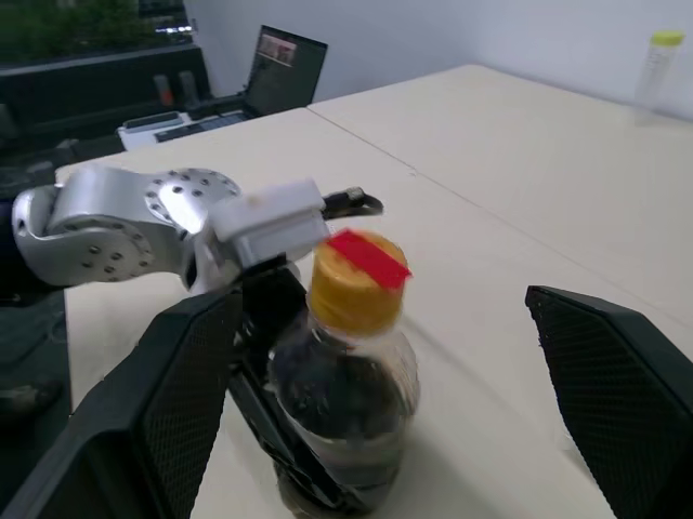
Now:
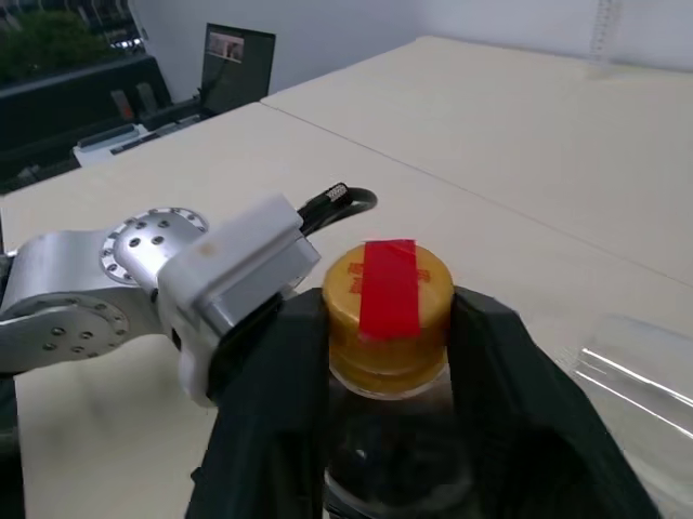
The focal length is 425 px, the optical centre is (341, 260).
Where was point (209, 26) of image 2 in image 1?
[263, 28]
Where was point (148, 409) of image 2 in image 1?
hidden
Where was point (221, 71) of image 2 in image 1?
[269, 73]
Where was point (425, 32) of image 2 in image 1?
[472, 60]
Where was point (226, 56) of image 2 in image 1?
[277, 59]
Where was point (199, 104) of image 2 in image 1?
[243, 101]
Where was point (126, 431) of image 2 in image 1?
hidden
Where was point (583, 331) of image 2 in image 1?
hidden
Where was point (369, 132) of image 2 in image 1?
[412, 151]
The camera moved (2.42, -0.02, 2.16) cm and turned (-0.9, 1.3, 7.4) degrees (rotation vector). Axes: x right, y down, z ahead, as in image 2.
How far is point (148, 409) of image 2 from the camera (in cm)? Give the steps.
In image 1: hidden, so can't triangulate
Estimated depth ≈ 26.3 cm
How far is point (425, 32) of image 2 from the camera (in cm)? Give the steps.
In image 1: (472, 60)
Lens distortion: small
Without the rotation = (472, 60) rotated by (0.9, -1.3, -7.4) degrees = (435, 38)
Disparity in x = 435 − 425 = 10 px
Pixels from centre = 435 − 341 = 94 px
Depth = (focal length × move right − pixels from centre × move ahead) / disparity = (425 × 2.42 − 94 × 2.16) / 10 = (1028.5 − 203.04) / 10 = 825.46 / 10 = 82.5 cm
